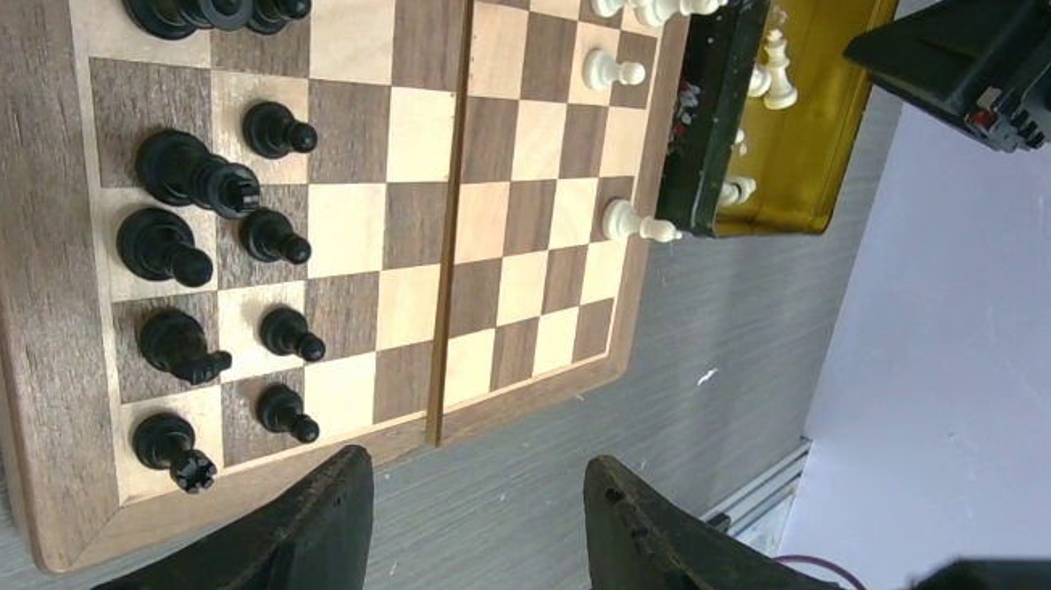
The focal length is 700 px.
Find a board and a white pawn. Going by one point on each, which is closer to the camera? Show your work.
Board: at (66, 83), depth ≈ 16.2 cm
White pawn: at (621, 223), depth ≈ 32.7 cm
Compare the depths: 16.2 < 32.7
Closer: board
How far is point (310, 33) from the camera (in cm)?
19.9
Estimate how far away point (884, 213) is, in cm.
69.7
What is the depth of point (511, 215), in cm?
28.4
